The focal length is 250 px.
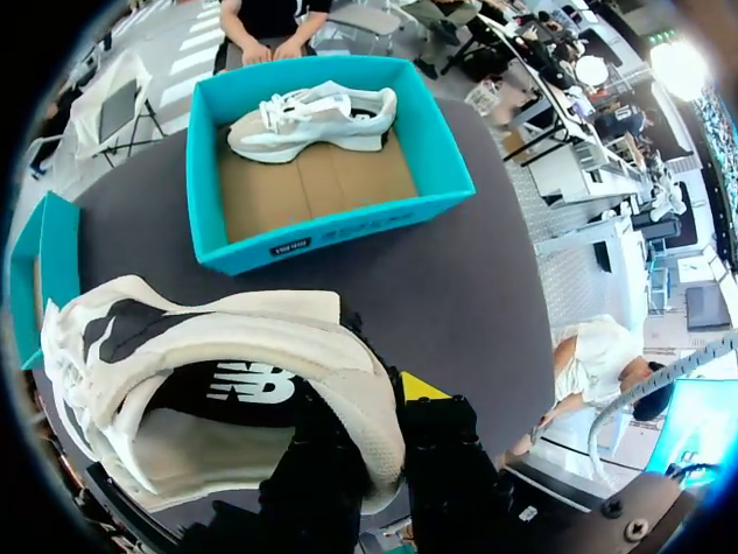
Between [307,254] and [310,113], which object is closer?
[310,113]

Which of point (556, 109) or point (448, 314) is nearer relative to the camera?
point (448, 314)

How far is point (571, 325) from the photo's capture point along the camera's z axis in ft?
2.789

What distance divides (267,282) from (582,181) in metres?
2.183

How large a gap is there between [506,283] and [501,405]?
0.300 m

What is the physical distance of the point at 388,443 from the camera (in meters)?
0.064

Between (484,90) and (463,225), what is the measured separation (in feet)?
5.987

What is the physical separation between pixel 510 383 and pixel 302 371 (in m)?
0.595

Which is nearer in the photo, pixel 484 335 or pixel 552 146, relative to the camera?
pixel 484 335

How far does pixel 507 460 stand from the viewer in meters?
1.266

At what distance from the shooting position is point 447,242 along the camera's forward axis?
461mm

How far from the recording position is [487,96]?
1.407 metres

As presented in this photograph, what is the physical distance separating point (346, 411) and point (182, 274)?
0.397 metres

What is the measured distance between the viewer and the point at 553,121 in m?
1.531

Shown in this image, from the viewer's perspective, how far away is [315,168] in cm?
39.4

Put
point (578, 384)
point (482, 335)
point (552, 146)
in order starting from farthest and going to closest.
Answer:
point (552, 146), point (578, 384), point (482, 335)

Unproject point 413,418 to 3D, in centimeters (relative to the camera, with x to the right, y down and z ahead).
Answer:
(1.5, 5.1, 7.7)

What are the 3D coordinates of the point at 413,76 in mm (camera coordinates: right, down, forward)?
(71, -362, 327)

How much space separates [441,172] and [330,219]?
0.734ft

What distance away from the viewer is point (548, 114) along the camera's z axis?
4.738 ft

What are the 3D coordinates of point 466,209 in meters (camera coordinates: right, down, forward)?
(0.209, -0.147, 0.485)

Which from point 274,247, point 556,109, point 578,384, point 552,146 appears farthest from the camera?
point 552,146

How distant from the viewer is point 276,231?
0.791ft
